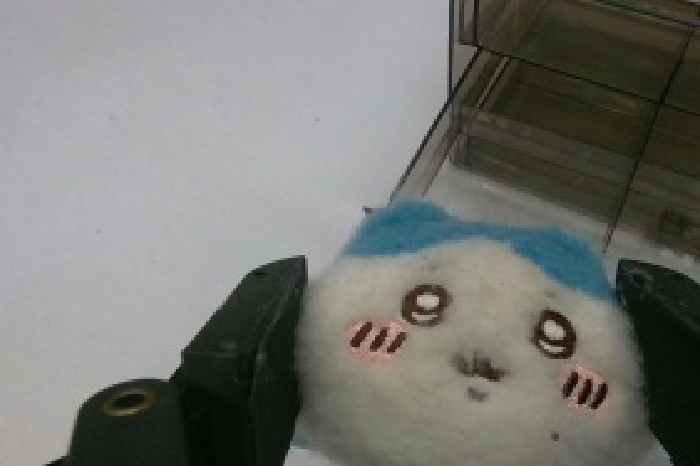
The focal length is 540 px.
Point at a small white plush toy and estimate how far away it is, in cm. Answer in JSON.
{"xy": [470, 363], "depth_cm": 7.1}
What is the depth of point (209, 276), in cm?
24.2
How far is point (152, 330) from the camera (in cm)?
22.9
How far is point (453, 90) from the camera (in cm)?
22.5
